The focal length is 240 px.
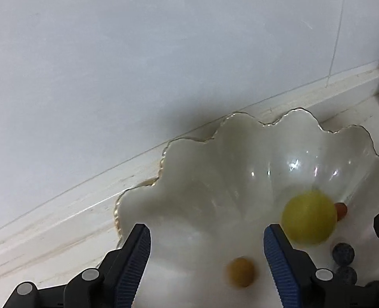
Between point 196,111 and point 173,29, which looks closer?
point 173,29

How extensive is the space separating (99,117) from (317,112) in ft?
0.808

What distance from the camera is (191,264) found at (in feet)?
0.638

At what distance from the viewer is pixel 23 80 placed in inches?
4.79

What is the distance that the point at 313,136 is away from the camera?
20.6cm

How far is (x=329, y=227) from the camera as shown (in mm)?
166

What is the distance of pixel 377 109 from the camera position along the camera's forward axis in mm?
289

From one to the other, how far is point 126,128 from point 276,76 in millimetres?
150

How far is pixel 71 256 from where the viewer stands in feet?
0.745

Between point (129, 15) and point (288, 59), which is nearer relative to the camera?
point (129, 15)

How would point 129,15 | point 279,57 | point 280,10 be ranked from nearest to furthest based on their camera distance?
point 129,15, point 280,10, point 279,57

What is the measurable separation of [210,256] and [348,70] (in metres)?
0.290

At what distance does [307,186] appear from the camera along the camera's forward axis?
0.215 meters

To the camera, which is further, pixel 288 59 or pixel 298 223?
pixel 288 59

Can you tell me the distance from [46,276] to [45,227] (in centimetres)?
6.7

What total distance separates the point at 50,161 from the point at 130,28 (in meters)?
0.122

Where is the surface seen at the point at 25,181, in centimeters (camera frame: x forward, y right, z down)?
(17.4, -14.5, 2.2)

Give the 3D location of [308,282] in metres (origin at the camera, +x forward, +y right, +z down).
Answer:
(0.066, 0.040, 0.044)

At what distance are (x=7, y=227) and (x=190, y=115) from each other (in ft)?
0.744

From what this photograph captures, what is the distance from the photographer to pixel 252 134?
21.7 centimetres

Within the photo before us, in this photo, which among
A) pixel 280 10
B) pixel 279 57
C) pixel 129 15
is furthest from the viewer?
pixel 279 57

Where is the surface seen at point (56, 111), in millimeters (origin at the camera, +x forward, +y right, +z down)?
(150, -95, -31)

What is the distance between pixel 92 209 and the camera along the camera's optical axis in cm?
21.8
